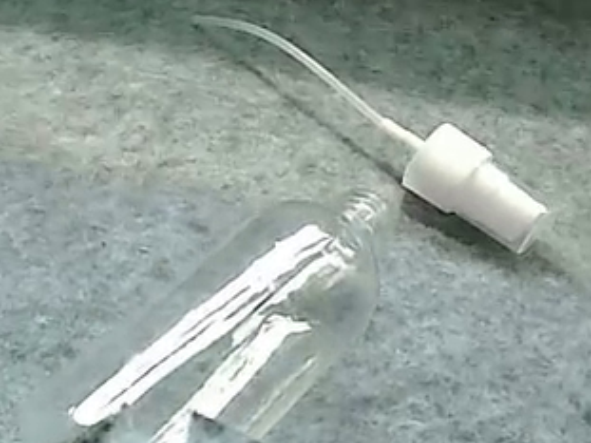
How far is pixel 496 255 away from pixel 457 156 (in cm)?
3.3

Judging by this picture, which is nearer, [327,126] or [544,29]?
[327,126]

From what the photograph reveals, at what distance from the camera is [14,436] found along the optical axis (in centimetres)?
20.5

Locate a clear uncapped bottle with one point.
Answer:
(232, 333)

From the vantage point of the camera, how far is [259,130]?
0.30m

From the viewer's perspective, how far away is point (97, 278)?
0.798ft

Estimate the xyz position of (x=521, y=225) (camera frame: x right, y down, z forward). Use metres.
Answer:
(0.066, 0.002, 0.265)

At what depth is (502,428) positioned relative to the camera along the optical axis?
0.23m

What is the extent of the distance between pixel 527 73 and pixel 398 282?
0.12 metres

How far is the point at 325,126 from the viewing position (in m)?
0.30

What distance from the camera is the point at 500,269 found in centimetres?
26.9

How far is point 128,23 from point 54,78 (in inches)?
1.68

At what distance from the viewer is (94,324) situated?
9.14 inches

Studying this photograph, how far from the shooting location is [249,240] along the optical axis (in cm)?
26.1

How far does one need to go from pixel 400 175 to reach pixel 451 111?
4.1 cm

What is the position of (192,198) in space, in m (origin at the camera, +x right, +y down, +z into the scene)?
(-0.032, -0.007, 0.271)

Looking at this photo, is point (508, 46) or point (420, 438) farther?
point (508, 46)

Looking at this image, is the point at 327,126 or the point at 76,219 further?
the point at 327,126
